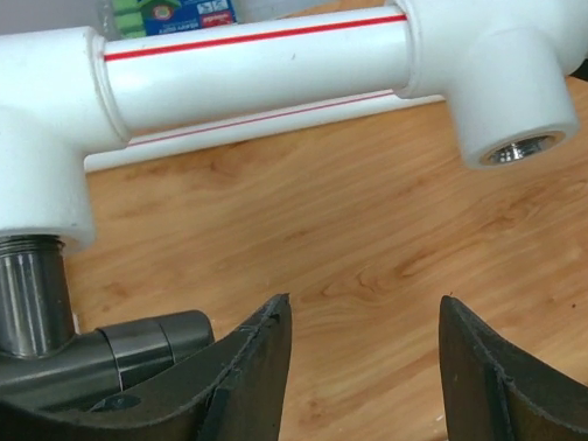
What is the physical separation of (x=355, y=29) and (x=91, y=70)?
0.236ft

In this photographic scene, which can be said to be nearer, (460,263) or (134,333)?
(134,333)

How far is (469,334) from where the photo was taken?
10.5cm

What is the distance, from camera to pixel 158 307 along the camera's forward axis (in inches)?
20.29

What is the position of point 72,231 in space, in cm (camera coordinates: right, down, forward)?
(-5.6, 0.3, 13.8)

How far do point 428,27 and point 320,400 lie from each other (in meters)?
0.41

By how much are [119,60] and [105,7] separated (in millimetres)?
467

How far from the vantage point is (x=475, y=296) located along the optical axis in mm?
516

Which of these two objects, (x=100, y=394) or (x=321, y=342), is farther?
(x=321, y=342)

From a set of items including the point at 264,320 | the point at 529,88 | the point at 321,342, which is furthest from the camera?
the point at 321,342

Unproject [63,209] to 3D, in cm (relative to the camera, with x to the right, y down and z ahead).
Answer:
(-5.6, -0.3, 13.5)

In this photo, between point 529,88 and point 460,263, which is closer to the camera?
point 529,88

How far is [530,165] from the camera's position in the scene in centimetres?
56.9

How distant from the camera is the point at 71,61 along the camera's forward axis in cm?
13.9

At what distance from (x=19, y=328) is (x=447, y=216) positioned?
47.9 centimetres

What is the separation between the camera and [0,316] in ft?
0.43

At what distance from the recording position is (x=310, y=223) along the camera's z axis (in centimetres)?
54.5

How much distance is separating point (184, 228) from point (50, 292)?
41.0 cm

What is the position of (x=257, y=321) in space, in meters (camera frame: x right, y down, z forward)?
(-0.008, 0.024, 0.121)

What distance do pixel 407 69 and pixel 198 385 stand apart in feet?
0.37

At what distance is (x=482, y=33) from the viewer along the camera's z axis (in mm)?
146

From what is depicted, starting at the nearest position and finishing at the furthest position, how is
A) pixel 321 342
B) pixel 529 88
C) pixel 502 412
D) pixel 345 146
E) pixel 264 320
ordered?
pixel 502 412 → pixel 264 320 → pixel 529 88 → pixel 321 342 → pixel 345 146

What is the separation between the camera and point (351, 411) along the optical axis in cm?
48.0
